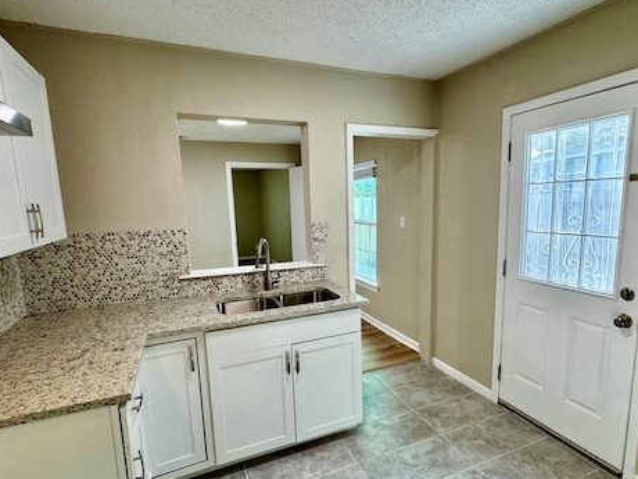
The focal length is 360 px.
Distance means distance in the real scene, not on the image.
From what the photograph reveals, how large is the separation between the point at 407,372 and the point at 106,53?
3.02 m

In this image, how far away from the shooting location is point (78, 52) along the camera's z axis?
6.77 feet

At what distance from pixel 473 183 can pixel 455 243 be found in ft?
1.57

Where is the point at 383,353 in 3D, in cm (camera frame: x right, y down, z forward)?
(64, 112, 338)

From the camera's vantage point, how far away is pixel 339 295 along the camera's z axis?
7.55ft

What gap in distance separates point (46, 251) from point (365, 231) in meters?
3.17

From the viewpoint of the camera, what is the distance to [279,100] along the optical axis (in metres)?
2.44

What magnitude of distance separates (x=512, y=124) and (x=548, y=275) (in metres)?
0.97

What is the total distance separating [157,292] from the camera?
2.25 metres

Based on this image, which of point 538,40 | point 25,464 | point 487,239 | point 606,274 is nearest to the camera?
point 25,464

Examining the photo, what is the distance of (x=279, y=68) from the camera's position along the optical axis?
2431mm

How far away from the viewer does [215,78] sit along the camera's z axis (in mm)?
2297

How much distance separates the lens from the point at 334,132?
2.59 m

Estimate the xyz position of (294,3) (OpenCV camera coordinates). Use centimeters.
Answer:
(-10, -110, 175)

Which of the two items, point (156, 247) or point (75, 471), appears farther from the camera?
point (156, 247)

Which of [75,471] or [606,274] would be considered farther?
[606,274]

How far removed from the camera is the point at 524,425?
2.17 metres

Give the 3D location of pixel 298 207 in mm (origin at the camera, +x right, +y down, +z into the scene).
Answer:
(-253, -422, 5007)

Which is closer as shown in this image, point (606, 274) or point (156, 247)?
point (606, 274)

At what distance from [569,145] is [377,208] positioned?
2213mm

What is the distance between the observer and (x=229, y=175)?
473 centimetres

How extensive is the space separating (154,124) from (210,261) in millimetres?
2713

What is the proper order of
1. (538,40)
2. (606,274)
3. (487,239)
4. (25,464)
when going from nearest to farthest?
(25,464), (606,274), (538,40), (487,239)
